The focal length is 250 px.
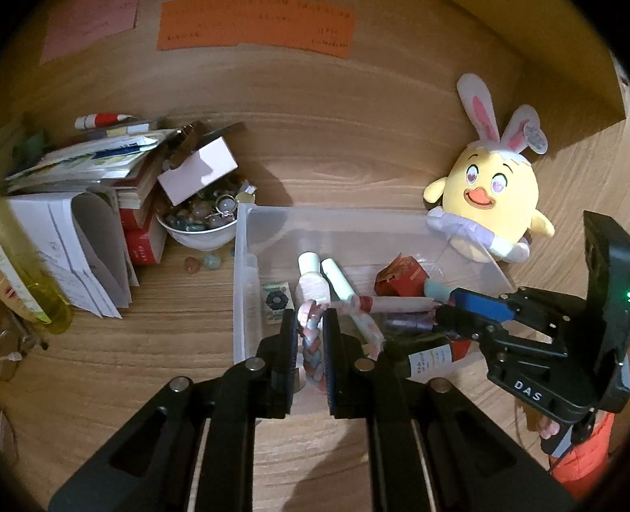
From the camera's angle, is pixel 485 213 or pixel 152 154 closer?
pixel 152 154

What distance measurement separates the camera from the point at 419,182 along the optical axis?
365 mm

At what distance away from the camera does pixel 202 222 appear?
0.690 feet

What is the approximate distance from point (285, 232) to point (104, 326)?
0.204 metres

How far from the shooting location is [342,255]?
264 mm

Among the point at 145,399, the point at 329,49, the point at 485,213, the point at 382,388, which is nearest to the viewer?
the point at 382,388

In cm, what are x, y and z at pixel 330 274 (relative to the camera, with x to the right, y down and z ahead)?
(1.6, 1.9, 24.6)

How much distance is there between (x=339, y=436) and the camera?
5.96 inches

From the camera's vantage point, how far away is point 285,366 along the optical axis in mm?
76

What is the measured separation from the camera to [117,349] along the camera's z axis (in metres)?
0.156

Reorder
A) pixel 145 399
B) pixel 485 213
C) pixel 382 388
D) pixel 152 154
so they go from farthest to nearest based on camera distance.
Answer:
pixel 485 213 → pixel 152 154 → pixel 145 399 → pixel 382 388

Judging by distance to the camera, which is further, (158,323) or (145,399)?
(158,323)

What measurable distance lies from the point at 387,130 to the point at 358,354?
0.299 m

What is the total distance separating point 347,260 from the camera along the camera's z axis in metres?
0.273

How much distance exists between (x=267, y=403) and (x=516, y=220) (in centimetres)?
34.8

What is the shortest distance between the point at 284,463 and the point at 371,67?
0.390 meters

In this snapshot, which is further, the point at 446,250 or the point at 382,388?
the point at 446,250

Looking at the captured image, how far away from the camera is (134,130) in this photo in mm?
161

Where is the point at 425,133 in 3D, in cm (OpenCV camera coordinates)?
(16.1, -17.7, 30.2)

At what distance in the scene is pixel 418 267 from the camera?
0.253 meters

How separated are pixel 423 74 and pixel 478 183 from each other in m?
0.163

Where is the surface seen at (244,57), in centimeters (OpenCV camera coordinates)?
(-7.2, -20.4, 18.7)

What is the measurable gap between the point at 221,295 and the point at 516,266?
452 millimetres
